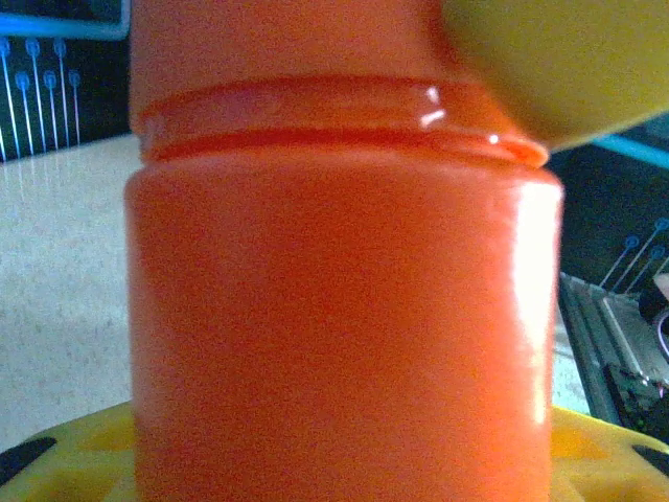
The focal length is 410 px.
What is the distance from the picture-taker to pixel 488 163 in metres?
0.047

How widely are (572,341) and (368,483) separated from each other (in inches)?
20.92

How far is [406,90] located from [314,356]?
0.101ft

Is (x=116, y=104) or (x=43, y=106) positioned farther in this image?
(x=116, y=104)

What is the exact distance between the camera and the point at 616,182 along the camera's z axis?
571mm

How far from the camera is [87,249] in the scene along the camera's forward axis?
39.5 cm

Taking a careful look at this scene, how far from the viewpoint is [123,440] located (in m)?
0.067

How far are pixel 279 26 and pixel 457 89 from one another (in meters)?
0.021

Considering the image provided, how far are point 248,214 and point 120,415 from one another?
51mm

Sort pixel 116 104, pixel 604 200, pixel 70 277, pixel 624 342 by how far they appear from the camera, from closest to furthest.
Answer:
pixel 70 277 < pixel 624 342 < pixel 604 200 < pixel 116 104

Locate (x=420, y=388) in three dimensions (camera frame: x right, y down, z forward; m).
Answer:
(0.010, 0.015, 0.045)

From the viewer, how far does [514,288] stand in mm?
48

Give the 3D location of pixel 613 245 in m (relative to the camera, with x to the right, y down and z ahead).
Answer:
(0.418, -0.008, 0.604)

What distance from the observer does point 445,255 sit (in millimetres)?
45

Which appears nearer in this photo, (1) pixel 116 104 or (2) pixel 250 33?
(2) pixel 250 33

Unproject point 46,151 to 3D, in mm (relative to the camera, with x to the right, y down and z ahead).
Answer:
(-400, -138, 560)

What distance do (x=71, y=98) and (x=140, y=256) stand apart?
659 millimetres

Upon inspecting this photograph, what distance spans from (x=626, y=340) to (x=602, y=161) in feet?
0.804

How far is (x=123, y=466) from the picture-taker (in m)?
0.057

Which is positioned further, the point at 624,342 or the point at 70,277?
the point at 624,342

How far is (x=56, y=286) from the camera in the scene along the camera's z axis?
1.133ft

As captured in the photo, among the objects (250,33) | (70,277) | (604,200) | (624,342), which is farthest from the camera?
(604,200)

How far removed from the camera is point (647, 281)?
0.610 meters
